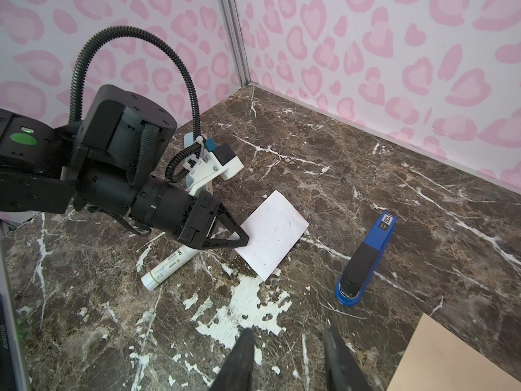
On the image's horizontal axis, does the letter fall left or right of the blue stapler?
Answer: Left
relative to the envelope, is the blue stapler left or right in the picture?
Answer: Left
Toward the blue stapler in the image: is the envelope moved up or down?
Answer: Up
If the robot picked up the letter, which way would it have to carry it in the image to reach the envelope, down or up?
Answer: Down
